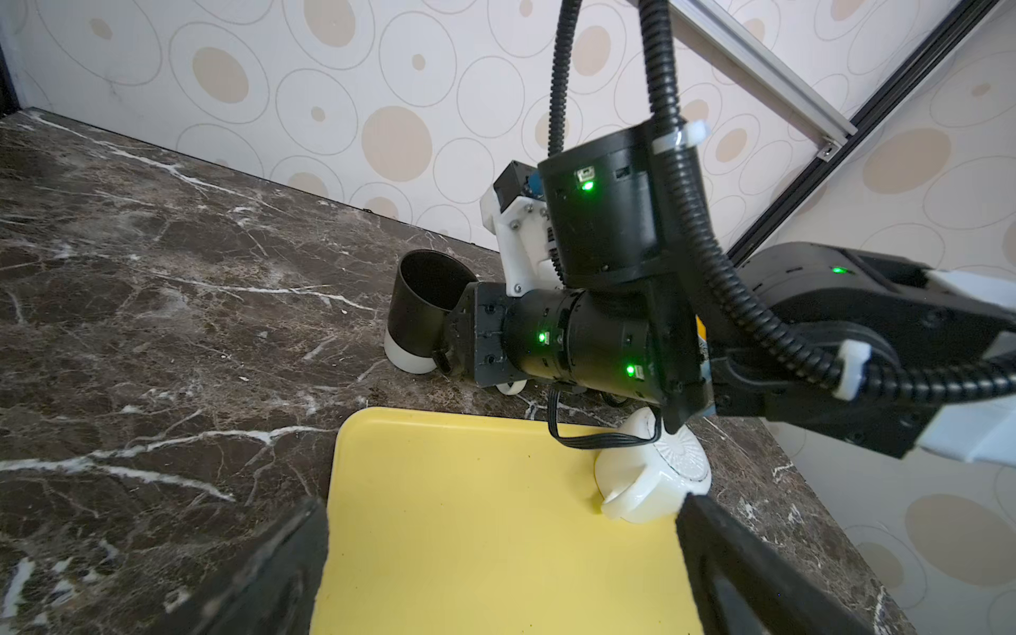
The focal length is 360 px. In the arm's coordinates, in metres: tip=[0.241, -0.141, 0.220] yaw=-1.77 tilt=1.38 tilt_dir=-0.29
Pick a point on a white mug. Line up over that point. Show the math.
White mug: at (647, 477)
Spot straight below the gripper: below the image
Error right in the image ≈ 0.212 m
Error up in the image ≈ 0.124 m
Image right, in the arm's axes = (cos(yaw), sin(yaw)) = (cos(-1.77), sin(-1.77)) = (-0.198, -0.980)
Image up, in the arm's axes = (-sin(yaw), cos(yaw)) = (0.980, -0.198)
Move = error right × image right + error up × image up = 0.212 × (-0.198, -0.980) + 0.124 × (0.980, -0.198) = (0.080, -0.232) m
New position = tip + move = (0.241, -0.141) + (0.080, -0.232) = (0.321, -0.373) m
Distance to move = √(0.080² + (-0.232)²) = 0.245 m
Lined up before moving (within 0.02 m)? 0.245 ≥ 0.02, so no
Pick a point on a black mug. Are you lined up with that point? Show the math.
Black mug: at (432, 276)
Spot straight below the gripper: below the image
Error right in the image ≈ -0.017 m
Error up in the image ≈ 0.293 m
Image right, in the arm's axes = (cos(yaw), sin(yaw)) = (cos(-1.77), sin(-1.77)) = (-0.198, -0.980)
Image up, in the arm's axes = (-sin(yaw), cos(yaw)) = (0.980, -0.198)
Move = error right × image right + error up × image up = -0.017 × (-0.198, -0.980) + 0.293 × (0.980, -0.198) = (0.291, -0.041) m
New position = tip + move = (0.241, -0.141) + (0.291, -0.041) = (0.532, -0.182) m
Distance to move = √(0.291² + (-0.041)²) = 0.294 m
Lined up (within 0.02 m)? 0.294 ≥ 0.02, so no
